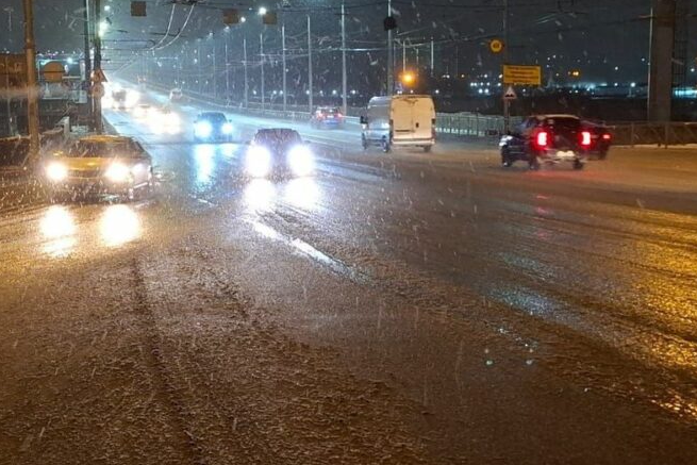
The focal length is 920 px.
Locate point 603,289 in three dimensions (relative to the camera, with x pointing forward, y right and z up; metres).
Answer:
(9.37, 2.63, -0.59)

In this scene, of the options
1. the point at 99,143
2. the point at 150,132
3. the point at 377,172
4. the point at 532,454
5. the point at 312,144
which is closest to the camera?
the point at 532,454

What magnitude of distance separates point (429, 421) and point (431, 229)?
9151 millimetres

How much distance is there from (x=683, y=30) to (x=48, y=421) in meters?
49.2

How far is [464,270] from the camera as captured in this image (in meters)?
10.6

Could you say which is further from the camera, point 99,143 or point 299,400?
point 99,143

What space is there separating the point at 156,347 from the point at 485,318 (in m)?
2.84

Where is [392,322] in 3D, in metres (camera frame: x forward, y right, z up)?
(8.07, 0.38, -0.79)

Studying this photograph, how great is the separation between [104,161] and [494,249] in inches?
438

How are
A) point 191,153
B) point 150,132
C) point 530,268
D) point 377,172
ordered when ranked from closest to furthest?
point 530,268 → point 377,172 → point 191,153 → point 150,132

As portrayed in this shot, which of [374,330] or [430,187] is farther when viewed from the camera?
[430,187]

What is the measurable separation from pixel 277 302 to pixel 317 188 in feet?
44.1

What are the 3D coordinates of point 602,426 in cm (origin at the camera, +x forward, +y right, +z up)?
(534, 149, -113)

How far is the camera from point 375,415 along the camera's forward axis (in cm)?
563

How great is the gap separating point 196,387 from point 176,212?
38.1 feet

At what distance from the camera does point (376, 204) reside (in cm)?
1836

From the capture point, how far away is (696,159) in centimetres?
3513

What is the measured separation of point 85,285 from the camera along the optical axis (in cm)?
1020

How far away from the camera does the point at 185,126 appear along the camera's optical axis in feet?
259

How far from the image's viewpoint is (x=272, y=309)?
8.71m

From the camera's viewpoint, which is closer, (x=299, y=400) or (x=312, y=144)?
(x=299, y=400)

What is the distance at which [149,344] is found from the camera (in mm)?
7508

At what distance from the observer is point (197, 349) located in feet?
24.0
